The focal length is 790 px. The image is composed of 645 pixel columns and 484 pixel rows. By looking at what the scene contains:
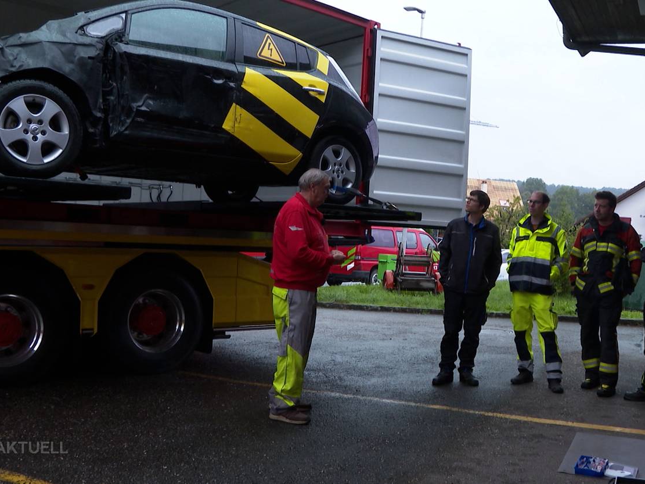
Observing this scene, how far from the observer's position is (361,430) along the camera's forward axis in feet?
17.4

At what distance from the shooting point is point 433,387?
6.82 meters

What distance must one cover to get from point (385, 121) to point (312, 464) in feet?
15.1

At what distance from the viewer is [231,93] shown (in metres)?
6.35

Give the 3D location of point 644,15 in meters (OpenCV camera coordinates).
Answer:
(3.61, -2.54, 8.69)

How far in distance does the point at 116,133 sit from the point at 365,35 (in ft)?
10.3

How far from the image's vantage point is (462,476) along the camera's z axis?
14.3 ft

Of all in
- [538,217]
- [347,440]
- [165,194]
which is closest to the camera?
[347,440]

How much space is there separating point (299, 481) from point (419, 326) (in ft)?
25.2

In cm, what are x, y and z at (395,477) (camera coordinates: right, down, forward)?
(40, 129, 432)

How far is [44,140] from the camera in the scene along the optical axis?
5.44 m

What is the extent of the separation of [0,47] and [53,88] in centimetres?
42

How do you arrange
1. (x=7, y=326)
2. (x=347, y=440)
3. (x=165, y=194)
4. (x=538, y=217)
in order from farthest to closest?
(x=165, y=194), (x=538, y=217), (x=7, y=326), (x=347, y=440)

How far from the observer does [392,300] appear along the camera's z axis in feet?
48.7

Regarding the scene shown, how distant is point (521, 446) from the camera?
5011 mm

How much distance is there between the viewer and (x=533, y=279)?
272 inches

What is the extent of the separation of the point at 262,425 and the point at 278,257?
1.15m

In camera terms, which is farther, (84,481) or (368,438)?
(368,438)

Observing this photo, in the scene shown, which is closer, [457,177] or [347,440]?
[347,440]

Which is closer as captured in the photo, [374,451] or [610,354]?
[374,451]

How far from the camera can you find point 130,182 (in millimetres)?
8326

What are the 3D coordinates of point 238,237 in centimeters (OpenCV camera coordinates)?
(-77, -4, 731)

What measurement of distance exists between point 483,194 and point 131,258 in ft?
10.1
